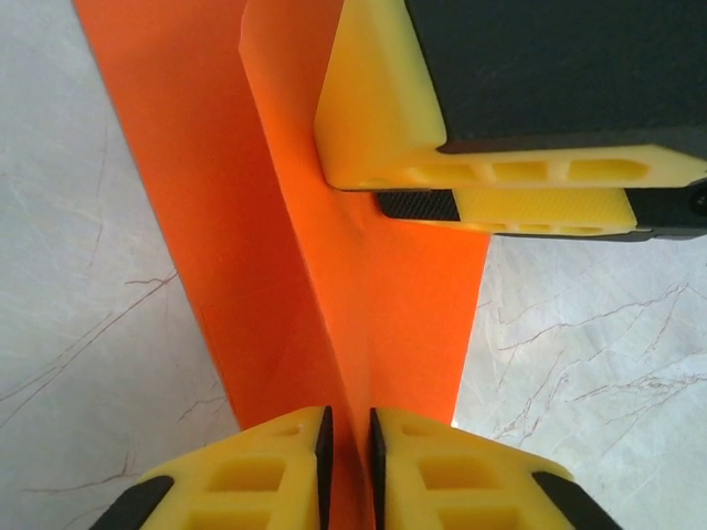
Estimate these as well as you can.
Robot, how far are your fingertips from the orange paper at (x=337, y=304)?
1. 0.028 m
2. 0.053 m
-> 1.
